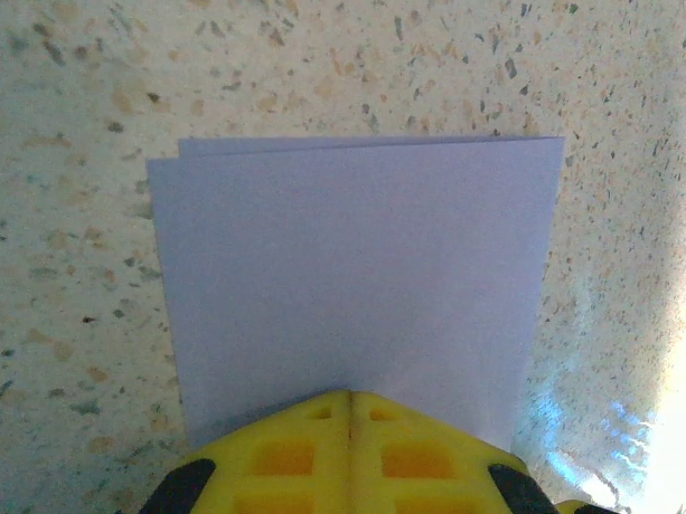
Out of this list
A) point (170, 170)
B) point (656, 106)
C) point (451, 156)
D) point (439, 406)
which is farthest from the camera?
point (656, 106)

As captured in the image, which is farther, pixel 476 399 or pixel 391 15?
pixel 476 399

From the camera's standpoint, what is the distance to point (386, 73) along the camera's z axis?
0.079 m

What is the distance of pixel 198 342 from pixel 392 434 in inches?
1.38

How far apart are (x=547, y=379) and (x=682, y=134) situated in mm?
113

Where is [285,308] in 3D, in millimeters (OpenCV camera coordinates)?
(-10, 9, 79)

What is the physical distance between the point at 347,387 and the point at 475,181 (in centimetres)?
5.5

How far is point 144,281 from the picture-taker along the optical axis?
63mm

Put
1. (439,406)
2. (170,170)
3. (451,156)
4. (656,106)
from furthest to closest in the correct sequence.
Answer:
(656,106)
(439,406)
(451,156)
(170,170)

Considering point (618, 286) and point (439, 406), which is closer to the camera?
point (439, 406)

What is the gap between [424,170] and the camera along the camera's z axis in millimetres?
90

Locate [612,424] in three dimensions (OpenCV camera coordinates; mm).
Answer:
(132, 82, 210)

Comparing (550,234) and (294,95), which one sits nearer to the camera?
(294,95)

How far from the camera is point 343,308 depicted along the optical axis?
8.7 cm

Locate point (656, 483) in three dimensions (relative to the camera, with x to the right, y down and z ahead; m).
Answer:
(0.219, 0.159, 0.302)

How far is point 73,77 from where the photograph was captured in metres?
0.052

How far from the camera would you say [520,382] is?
14.1cm

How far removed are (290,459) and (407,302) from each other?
0.137 ft

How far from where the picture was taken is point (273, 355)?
80 millimetres

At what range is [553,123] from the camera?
0.379 ft

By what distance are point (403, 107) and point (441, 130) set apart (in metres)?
0.012

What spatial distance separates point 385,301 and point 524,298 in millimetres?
57

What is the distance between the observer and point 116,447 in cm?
6.6
